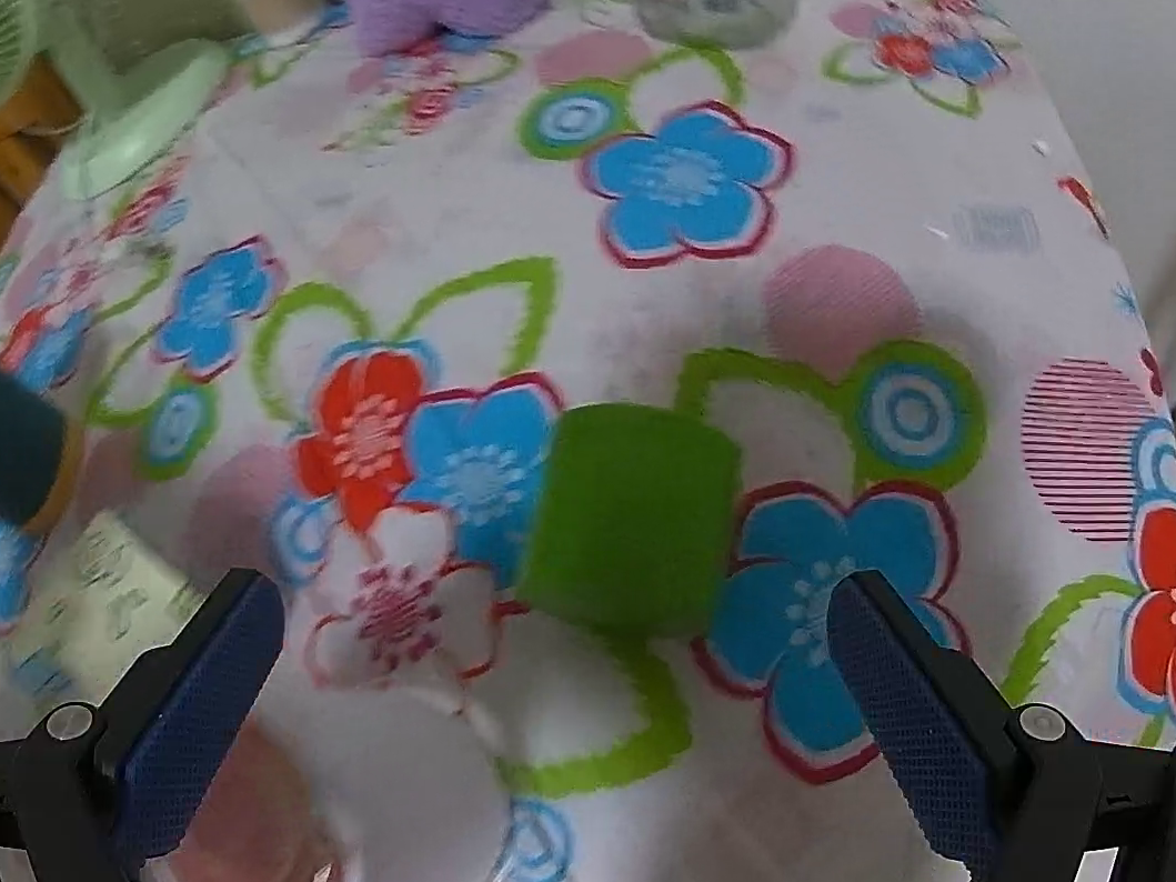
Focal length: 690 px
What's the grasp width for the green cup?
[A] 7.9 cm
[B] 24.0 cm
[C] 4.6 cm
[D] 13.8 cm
C
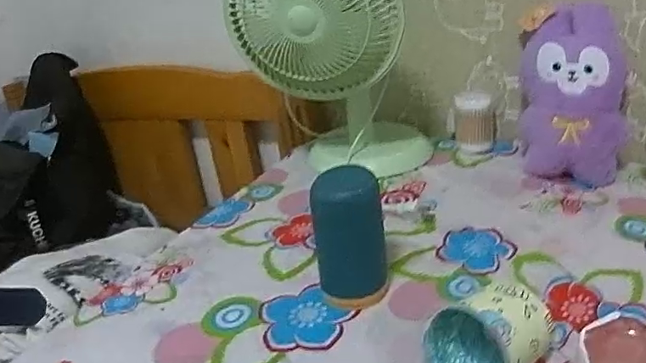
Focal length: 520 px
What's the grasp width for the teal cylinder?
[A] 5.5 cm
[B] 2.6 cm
A
